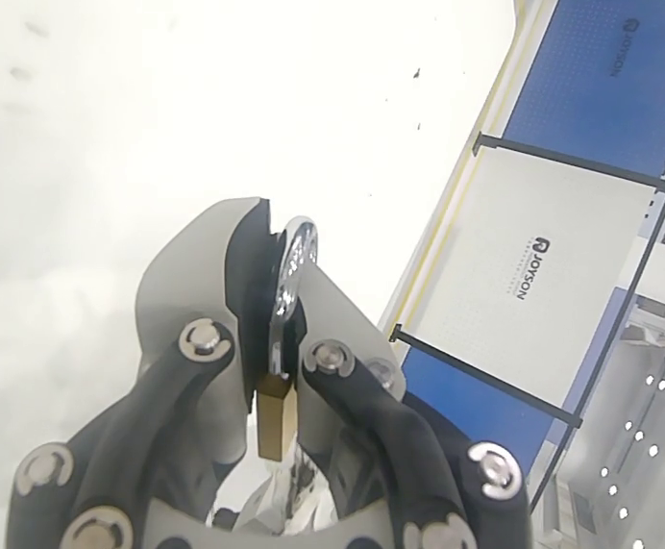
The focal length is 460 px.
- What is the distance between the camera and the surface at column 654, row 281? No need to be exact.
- 679 centimeters
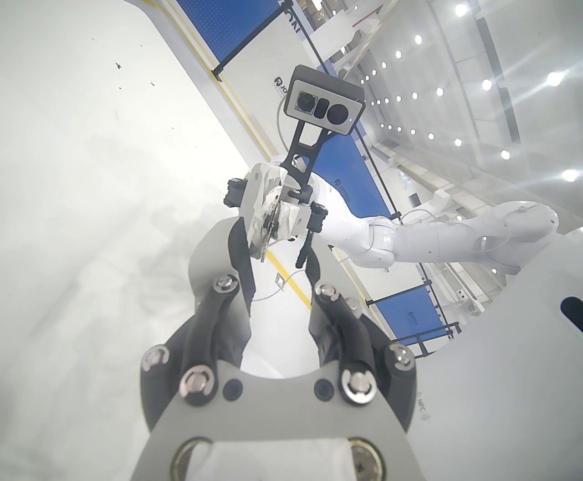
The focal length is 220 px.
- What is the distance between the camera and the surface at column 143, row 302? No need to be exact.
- 24 centimeters
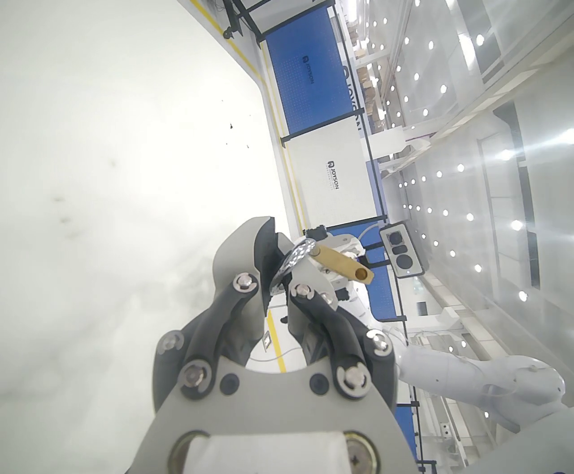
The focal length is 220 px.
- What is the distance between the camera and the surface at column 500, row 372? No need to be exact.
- 37 centimeters
